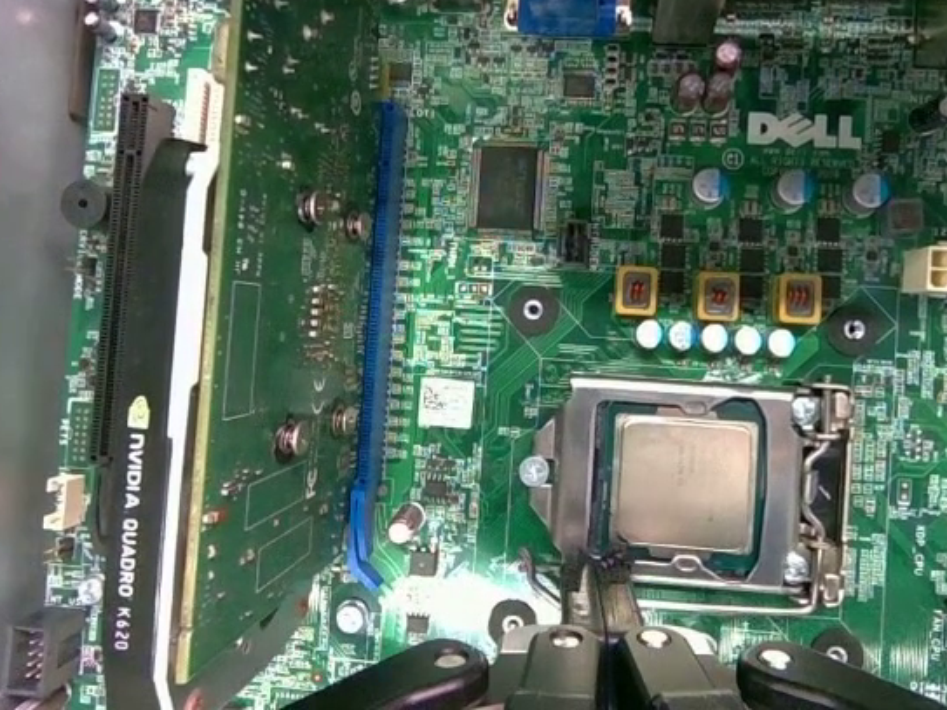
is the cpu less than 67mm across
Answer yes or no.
yes

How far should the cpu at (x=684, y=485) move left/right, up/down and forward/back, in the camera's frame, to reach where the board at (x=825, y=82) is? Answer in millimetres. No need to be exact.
right 35mm / up 94mm / forward 7mm

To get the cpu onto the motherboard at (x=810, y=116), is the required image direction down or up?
up

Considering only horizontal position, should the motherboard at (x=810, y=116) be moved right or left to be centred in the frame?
left

